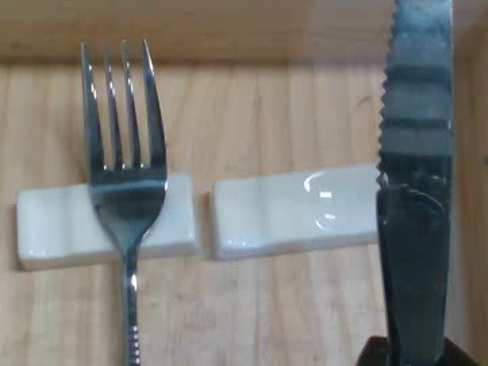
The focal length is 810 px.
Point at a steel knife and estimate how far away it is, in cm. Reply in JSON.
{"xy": [417, 192], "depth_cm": 16.7}
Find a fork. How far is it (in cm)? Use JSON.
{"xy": [123, 192], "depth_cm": 34.2}
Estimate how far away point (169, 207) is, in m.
0.35
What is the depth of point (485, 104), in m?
0.35
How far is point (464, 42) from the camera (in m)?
0.36
